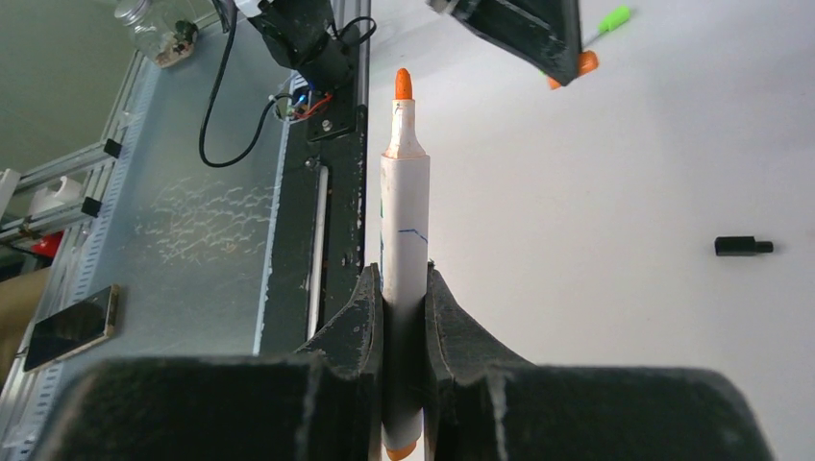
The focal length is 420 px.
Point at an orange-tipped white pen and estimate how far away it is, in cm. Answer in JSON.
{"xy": [406, 160], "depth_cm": 9.9}
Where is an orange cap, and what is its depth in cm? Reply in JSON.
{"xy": [586, 60], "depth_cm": 25.3}
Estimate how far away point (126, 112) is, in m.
0.802
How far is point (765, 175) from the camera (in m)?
0.325
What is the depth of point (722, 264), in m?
0.312
